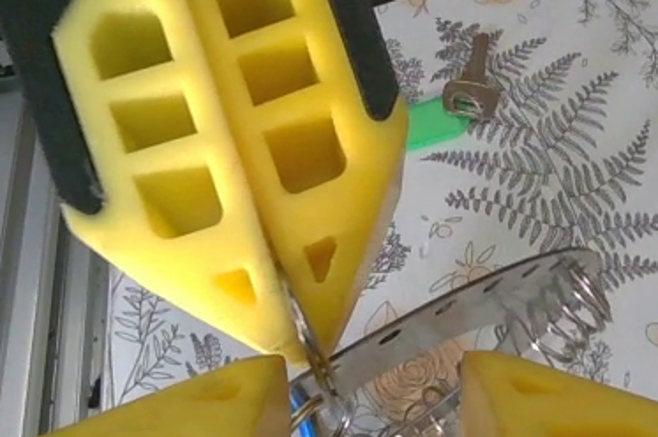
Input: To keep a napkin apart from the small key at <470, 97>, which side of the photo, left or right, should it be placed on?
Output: Left
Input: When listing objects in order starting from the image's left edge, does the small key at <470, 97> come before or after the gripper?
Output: After
